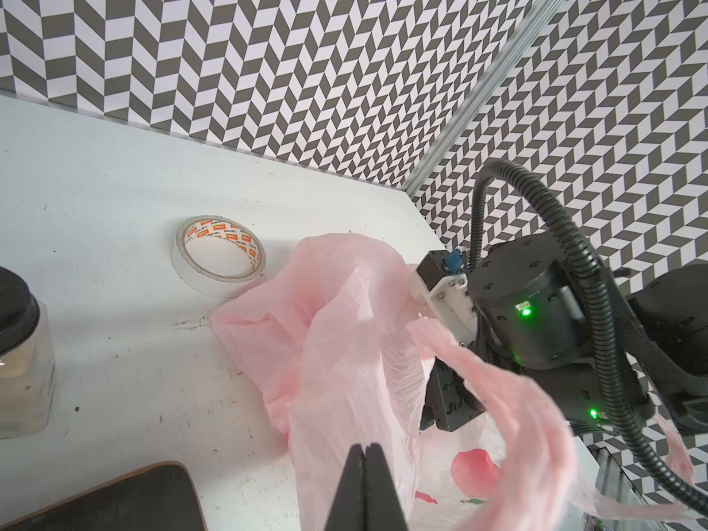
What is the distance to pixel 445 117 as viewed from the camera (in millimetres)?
722

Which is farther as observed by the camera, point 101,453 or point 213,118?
point 213,118

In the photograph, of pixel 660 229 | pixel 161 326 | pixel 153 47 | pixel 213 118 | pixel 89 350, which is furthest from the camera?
pixel 660 229

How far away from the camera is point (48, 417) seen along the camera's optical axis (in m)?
0.18

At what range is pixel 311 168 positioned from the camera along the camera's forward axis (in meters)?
0.63

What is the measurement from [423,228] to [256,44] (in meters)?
0.47

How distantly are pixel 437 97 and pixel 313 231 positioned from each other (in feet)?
1.38

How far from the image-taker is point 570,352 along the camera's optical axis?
0.17m

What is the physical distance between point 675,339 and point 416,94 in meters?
0.60

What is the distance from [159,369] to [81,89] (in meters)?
0.34

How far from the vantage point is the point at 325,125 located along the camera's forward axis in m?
0.57

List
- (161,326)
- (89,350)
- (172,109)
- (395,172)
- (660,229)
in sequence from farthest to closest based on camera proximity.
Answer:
(395,172) > (660,229) > (172,109) > (161,326) > (89,350)

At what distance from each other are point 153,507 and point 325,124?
555 mm

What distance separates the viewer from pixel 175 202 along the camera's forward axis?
357mm

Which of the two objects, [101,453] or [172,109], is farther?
[172,109]

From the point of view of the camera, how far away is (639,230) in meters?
0.54

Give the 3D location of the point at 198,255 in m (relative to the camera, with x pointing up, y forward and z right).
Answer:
(0.008, 0.329, -0.172)

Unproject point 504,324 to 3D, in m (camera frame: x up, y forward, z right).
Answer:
(-0.034, 0.182, 0.093)

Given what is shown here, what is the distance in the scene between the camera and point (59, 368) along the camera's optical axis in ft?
0.68

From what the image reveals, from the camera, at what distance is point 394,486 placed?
6.7cm

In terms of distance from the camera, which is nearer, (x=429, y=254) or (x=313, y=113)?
(x=429, y=254)

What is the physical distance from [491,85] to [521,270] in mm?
661

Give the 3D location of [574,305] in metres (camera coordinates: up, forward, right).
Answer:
(-0.021, 0.165, 0.123)
